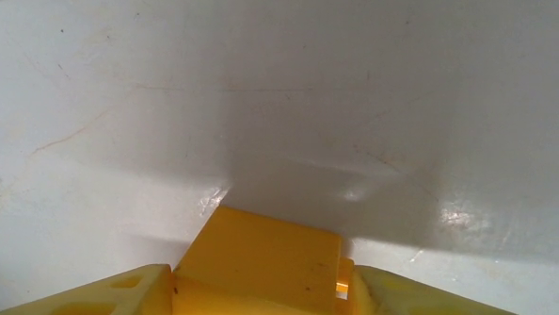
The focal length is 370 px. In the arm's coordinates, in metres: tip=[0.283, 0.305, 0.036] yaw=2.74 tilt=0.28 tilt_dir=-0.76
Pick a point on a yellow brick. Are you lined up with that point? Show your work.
Yellow brick: at (258, 268)
Going straight down, the gripper lands at: (261, 283)
Error right in the picture ≈ -0.001 m
Error up in the picture ≈ 0.004 m
Picture right, in the arm's axes = (cos(yaw), sin(yaw)) = (cos(2.74), sin(2.74)) = (-0.920, 0.391)
Picture up, in the arm's axes = (-sin(yaw), cos(yaw)) = (-0.391, -0.920)
Move = error right × picture right + error up × picture up = -0.001 × (-0.920, 0.391) + 0.004 × (-0.391, -0.920) = (-0.001, -0.004) m
Goal = tip + move = (0.283, 0.305) + (-0.001, -0.004) = (0.282, 0.301) m
Distance to move = √((-0.001)² + (-0.004)²) = 0.004 m
Lined up (within 0.02 m)? 0.004 < 0.02, so yes
